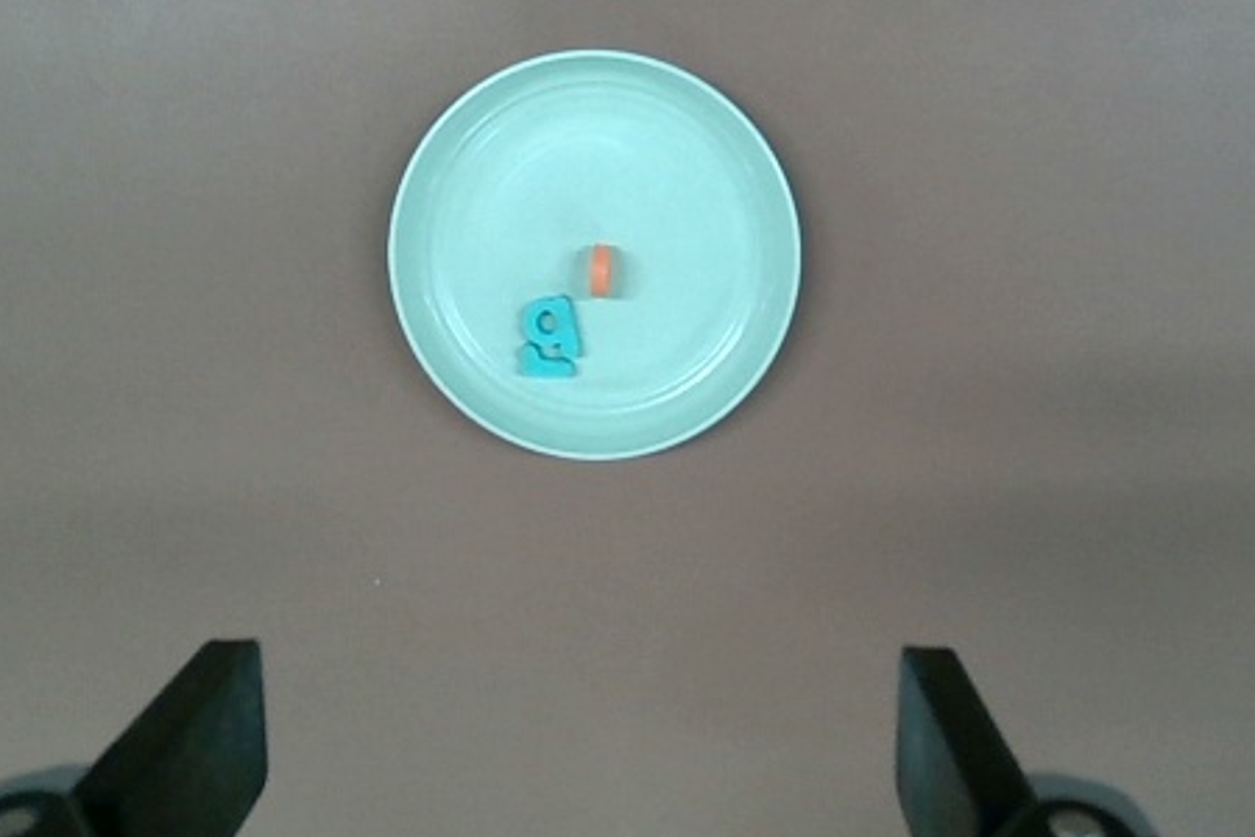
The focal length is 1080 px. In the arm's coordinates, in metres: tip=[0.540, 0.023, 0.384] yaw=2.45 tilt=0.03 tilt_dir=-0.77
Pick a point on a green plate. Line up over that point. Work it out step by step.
Green plate: pixel (584, 149)
Where the gripper would land: (655, 310)
Error right in the picture ≈ -0.034 m
Error up in the picture ≈ 0.081 m
Picture right, in the arm's axes = (cos(yaw), sin(yaw)) = (cos(2.45), sin(2.45)) = (-0.770, 0.638)
Picture up, in the arm's axes = (-sin(yaw), cos(yaw)) = (-0.638, -0.770)
Move = error right * picture right + error up * picture up = -0.034 * (-0.770, 0.638) + 0.081 * (-0.638, -0.770) = (-0.025, -0.084) m
Goal = tip + move = (0.540, 0.023) + (-0.025, -0.084) = (0.515, -0.061) m
Length of the move = sqrt((-0.025)^2 + (-0.084)^2) = 0.088 m
Lined up before the move (within 0.02 m)? 0.088 >= 0.02, so no
